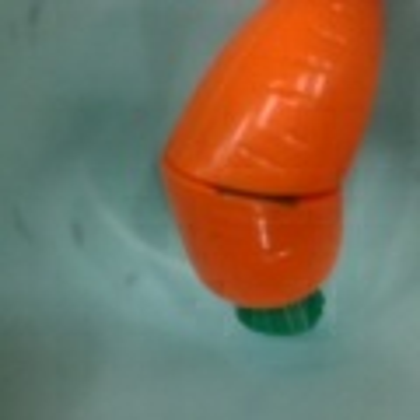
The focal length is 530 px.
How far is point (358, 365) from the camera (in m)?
0.125
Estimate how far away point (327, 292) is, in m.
0.133
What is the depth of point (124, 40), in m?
0.112
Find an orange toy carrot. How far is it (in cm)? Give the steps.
Pixel: (257, 166)
Edges: (177, 132), (345, 171)
Size in the image = sqrt((345 - 177)**2 + (171 - 132)**2) = 172 px
Actual size ~ 3.1 cm
Depth = focal length * actual size / size in the image = 530 * 3.1 / 172 = 9.6 cm
